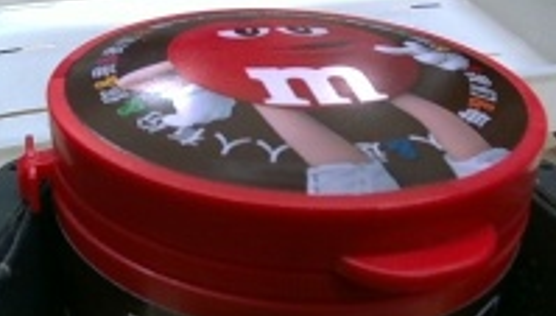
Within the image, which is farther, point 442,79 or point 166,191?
point 442,79

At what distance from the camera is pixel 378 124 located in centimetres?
7.1

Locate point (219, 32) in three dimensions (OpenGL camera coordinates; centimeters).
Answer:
(-0.9, 2.0, -9.3)

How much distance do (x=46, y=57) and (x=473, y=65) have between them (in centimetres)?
27.5

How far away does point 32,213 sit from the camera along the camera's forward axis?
0.250 feet

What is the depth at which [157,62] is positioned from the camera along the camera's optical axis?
82 mm

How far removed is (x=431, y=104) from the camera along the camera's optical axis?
0.254 ft

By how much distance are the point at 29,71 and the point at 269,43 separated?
24.9 cm

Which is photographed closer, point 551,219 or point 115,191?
point 115,191

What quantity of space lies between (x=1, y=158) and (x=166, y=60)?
5.58 inches

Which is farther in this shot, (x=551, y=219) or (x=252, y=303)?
(x=551, y=219)

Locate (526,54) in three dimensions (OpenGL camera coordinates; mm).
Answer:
(132, 56, -336)

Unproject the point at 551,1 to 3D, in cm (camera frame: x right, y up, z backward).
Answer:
(13.9, 8.0, -32.1)

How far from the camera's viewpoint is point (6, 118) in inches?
10.64

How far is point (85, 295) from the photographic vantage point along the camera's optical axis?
7.3cm

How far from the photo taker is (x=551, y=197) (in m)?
0.083

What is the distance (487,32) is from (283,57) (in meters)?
0.299

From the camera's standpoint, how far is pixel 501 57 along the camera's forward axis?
13.13 inches

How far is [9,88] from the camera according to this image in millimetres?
291

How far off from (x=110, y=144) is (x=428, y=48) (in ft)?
0.174
